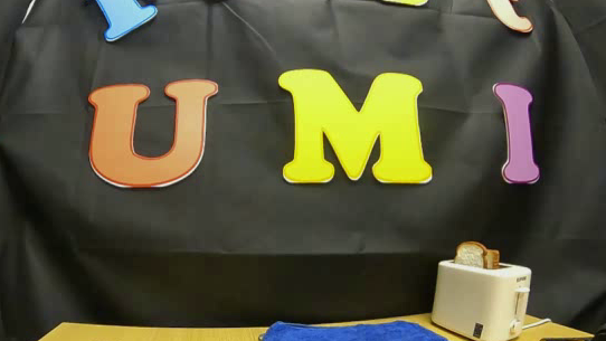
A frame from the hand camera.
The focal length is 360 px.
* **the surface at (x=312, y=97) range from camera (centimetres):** 80
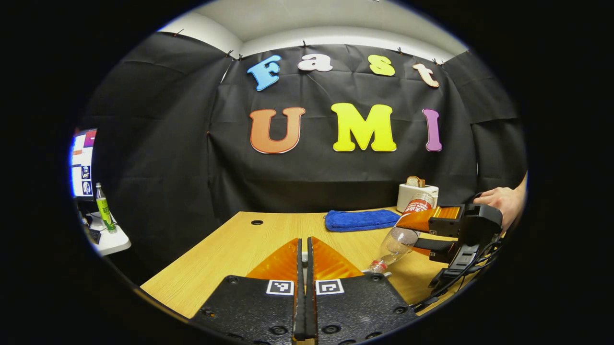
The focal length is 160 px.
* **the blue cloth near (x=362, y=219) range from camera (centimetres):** 58
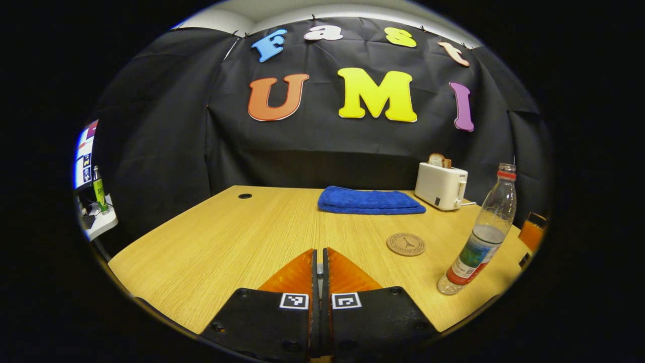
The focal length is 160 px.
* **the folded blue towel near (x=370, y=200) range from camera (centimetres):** 51
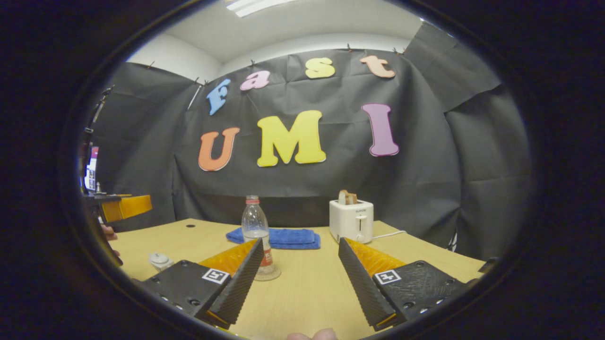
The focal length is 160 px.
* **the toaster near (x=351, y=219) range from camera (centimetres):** 46
